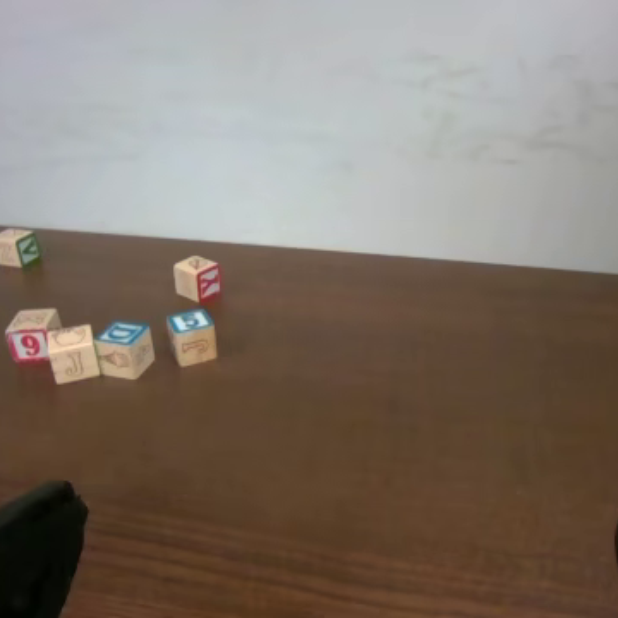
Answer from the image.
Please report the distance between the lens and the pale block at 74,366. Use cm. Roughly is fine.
That's 40 cm.
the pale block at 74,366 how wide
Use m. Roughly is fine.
I'd estimate 0.03 m.
